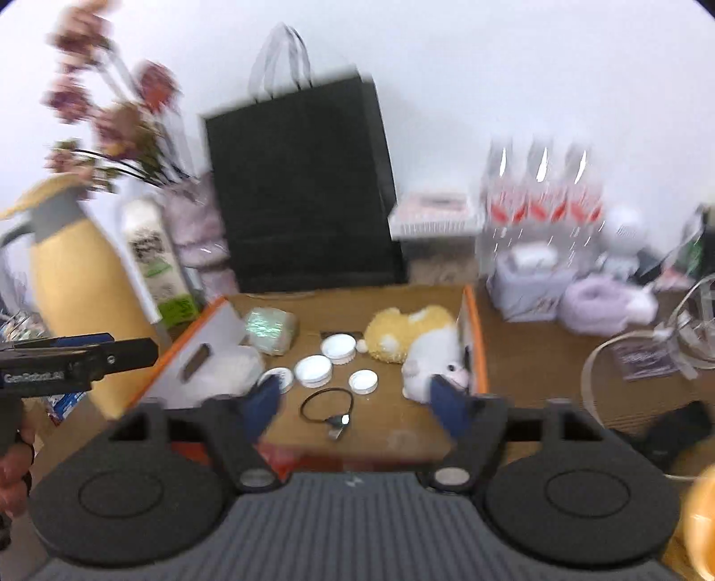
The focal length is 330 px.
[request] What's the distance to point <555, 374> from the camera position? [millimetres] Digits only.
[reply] 311
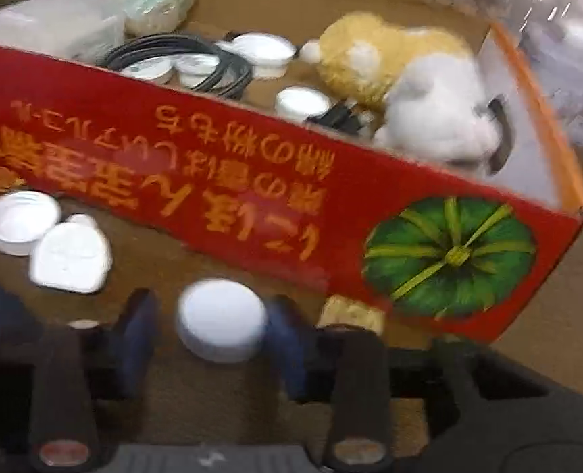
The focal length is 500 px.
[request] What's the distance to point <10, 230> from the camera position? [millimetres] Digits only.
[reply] 169
